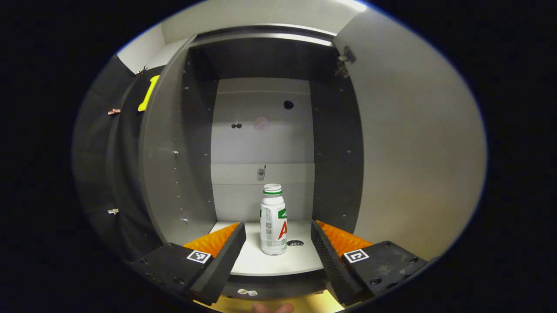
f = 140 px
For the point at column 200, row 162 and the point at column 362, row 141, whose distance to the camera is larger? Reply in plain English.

The point at column 200, row 162 is the farther one.

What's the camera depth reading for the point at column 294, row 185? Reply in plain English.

463 mm, roughly.

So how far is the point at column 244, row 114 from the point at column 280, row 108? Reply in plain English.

Close to 128 mm.

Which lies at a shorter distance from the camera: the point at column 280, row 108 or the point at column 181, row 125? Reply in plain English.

It's the point at column 181, row 125.

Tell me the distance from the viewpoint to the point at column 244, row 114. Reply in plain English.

Estimated at 450 mm.

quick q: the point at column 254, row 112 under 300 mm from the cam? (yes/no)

No

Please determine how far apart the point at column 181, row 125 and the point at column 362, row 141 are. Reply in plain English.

I'd say 363 mm.

